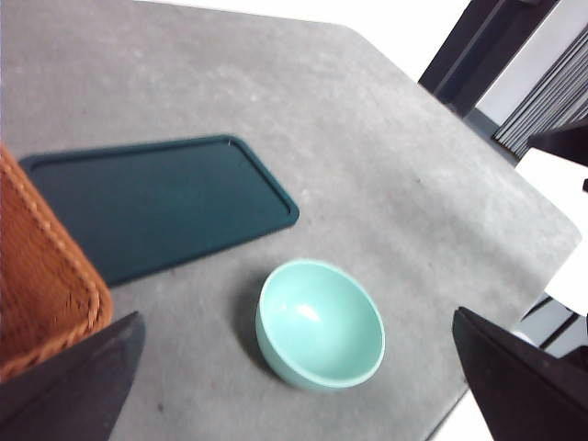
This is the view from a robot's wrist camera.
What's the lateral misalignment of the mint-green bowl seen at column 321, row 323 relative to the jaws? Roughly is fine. Right by 2 cm.
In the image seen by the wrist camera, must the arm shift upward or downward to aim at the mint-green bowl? Down.
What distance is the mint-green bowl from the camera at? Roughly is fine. About 41 cm.
